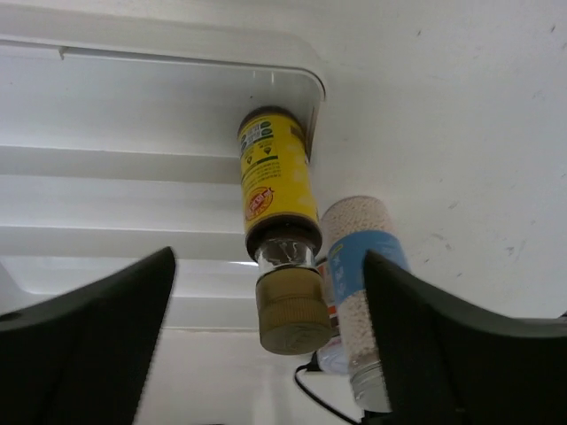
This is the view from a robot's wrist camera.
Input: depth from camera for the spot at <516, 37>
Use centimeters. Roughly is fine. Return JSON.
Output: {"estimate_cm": 21}
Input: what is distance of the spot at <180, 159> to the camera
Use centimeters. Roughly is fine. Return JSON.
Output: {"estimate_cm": 25}
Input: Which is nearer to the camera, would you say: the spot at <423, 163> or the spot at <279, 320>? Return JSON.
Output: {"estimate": "spot at <279, 320>"}
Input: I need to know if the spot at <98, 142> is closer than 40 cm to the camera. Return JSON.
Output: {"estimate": true}
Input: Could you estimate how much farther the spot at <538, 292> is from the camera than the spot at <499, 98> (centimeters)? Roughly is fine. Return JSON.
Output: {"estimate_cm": 17}
